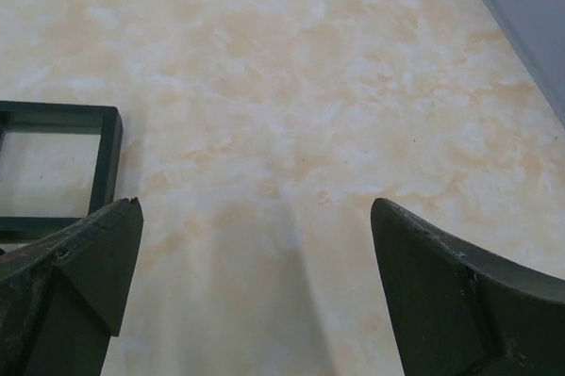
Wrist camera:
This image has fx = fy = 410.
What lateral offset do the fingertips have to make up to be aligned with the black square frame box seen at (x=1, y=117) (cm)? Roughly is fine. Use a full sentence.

The side-to-side move that centers the gripper on the black square frame box seen at (x=1, y=117) is 13 cm left.

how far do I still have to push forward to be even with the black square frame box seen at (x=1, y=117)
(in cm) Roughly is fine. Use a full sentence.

The gripper's remaining advance to be level with the black square frame box seen at (x=1, y=117) is 7 cm.

